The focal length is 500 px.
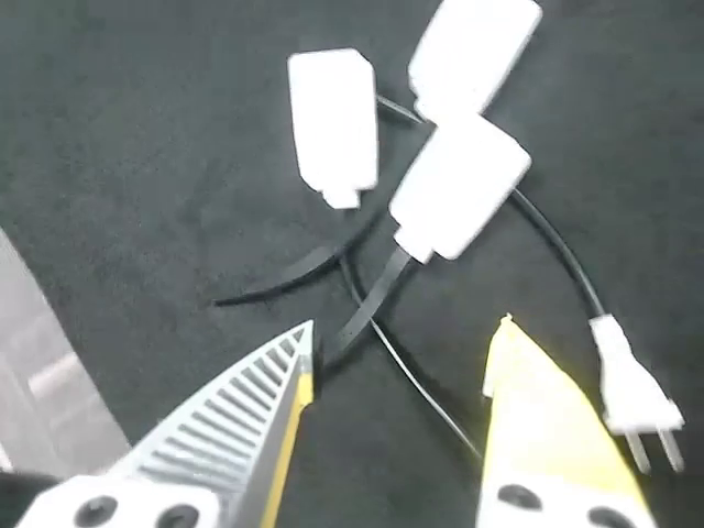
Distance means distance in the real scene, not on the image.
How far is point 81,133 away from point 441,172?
0.168m

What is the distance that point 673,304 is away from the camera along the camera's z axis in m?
0.193

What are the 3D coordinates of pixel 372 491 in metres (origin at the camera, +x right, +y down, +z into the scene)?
(0.014, 0.097, 0.209)

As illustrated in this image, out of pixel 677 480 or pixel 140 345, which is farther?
pixel 140 345

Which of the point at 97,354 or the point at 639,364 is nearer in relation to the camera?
the point at 639,364

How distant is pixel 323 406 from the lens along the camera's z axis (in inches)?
8.29

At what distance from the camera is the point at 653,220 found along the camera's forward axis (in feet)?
0.640

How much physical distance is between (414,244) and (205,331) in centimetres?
10.0

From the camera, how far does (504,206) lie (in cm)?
20.4

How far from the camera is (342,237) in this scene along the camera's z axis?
21.3cm

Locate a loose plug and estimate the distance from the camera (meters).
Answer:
(627, 385), 0.184 meters

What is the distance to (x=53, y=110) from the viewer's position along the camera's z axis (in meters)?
0.239

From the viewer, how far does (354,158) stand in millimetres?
200

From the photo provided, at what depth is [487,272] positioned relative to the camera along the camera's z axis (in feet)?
0.669

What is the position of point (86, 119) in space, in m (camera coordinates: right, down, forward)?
(-0.119, -0.065, 0.236)

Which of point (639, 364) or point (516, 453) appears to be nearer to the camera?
point (516, 453)

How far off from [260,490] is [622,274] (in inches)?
6.68
